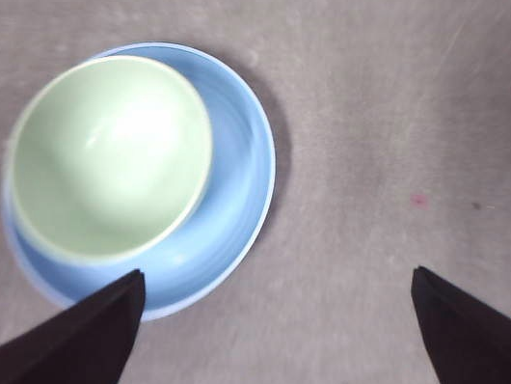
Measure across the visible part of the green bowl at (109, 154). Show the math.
True size ≈ 13.6 cm
Edge pixels: (85, 63), (133, 255)
Size in the image = √((133 - 85)² + (255 - 63)²) = 198 px
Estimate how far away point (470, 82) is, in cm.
32.4
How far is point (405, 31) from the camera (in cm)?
34.1
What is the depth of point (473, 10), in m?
0.338
